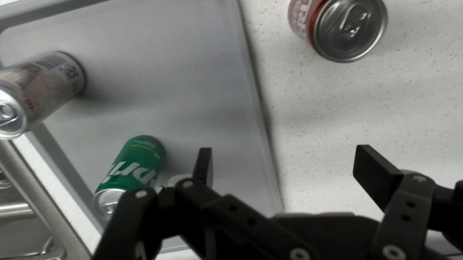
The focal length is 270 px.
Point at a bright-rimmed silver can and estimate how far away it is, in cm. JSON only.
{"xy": [340, 25], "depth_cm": 18.8}
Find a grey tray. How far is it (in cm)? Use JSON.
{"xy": [158, 49], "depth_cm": 30.3}
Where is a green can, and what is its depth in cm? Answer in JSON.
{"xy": [132, 174], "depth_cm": 29.8}
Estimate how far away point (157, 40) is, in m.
0.30
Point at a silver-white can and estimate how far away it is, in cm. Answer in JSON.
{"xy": [41, 82], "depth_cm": 24.8}
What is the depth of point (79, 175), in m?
0.40
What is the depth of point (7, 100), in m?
0.22
